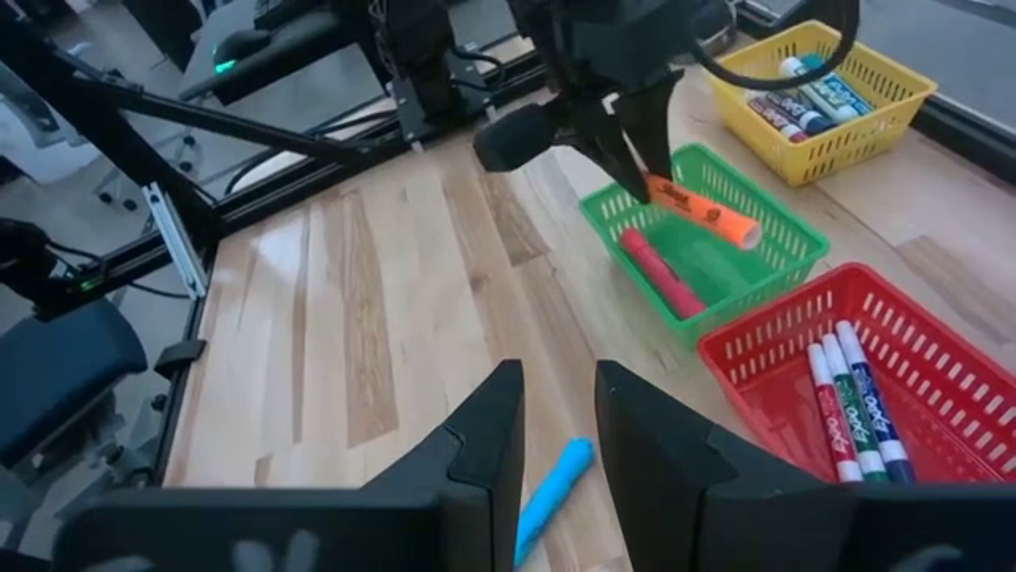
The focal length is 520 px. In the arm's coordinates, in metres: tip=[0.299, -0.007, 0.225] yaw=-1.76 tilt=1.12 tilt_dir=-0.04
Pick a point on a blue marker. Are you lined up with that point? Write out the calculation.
Blue marker: pixel (891, 445)
Spot straight below the gripper: below the picture
Offset right in the picture ≈ 0.138 m
Offset up in the picture ≈ 0.063 m
Picture right, in the arm's axes = (cos(yaw), sin(yaw)) = (cos(-1.76), sin(-1.76)) = (-0.188, -0.982)
Picture up, in the arm's axes = (-sin(yaw), cos(yaw)) = (0.982, -0.188)
Move = offset right × picture right + offset up × picture up = 0.138 × (-0.188, -0.982) + 0.063 × (0.982, -0.188) = (0.036, -0.147) m
Target = tip + move = (0.299, -0.007) + (0.036, -0.147) = (0.335, -0.154) m
Distance to move = √(0.036² + (-0.147)²) = 0.151 m
Lined up (within 0.02 m)? 0.151 ≥ 0.02, so no
